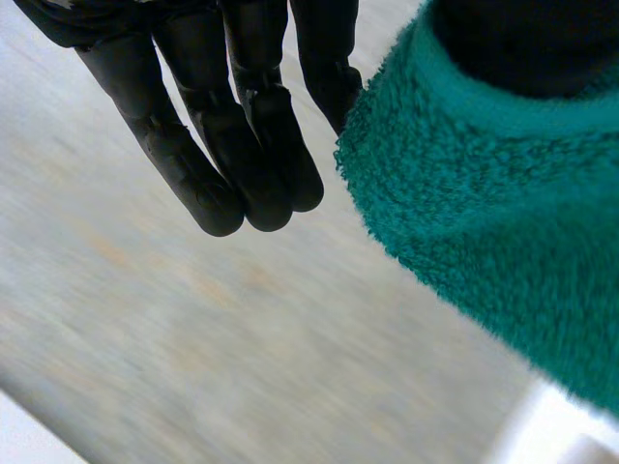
[INFO] the point at (74, 286) depth from viewpoint: 0.47 m
[INFO] the point at (111, 177) depth from viewpoint: 0.47 m
[INFO] the point at (74, 286) to the point at (5, 229) straight line: 0.11 m
